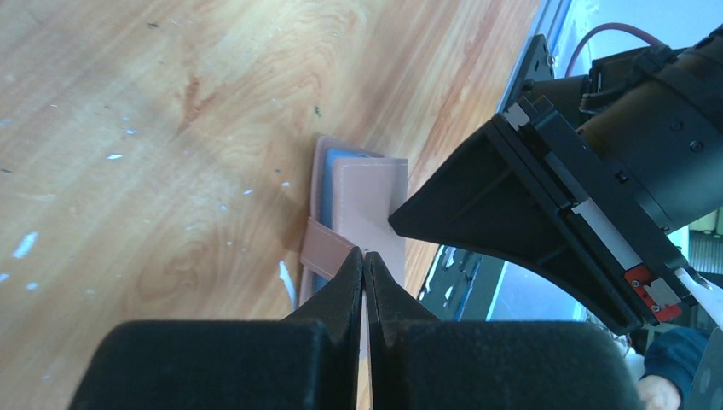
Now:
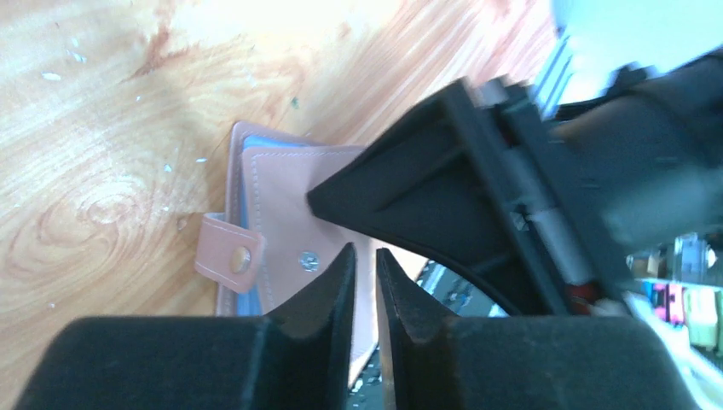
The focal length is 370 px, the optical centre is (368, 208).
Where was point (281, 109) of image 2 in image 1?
[307, 121]
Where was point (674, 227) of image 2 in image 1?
moved
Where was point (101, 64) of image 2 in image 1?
[150, 131]
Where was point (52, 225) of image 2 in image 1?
[147, 284]
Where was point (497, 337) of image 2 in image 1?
on the gripper
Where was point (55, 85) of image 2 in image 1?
[120, 163]
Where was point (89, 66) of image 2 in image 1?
[140, 136]
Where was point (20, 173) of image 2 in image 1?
[114, 249]
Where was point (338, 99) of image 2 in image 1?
[354, 94]
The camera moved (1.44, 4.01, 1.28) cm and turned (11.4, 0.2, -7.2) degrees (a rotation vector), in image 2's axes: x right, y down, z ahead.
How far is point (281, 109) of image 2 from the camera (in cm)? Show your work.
Match in image 1: (307, 121)
Lens distortion: small
Without the rotation = (307, 121) rotated by (-11.4, -0.2, 7.2) degrees = (314, 189)
Parallax in y = 189 - 109 = 80 px
Pixels from centre = 189 - 208 = -19 px
Depth = (focal length * move down - pixels from centre * move ahead) / parallax = (370 * 4.01 - (-19) * 1.28) / 80 = (1483.7 - (-24.32)) / 80 = 1508.02 / 80 = 18.9 cm
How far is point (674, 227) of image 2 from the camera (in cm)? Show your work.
Match in image 1: it moved, so can't triangulate
Depth by eye ≈ 12.0 cm
